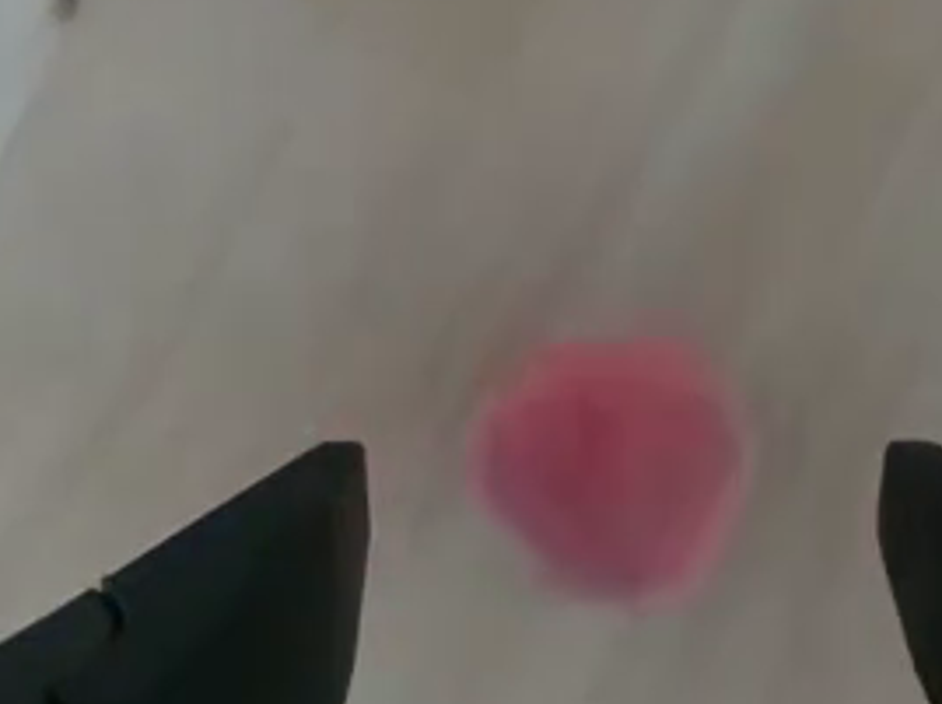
- required jaw opening for the pink berry at [604, 443]: 34mm
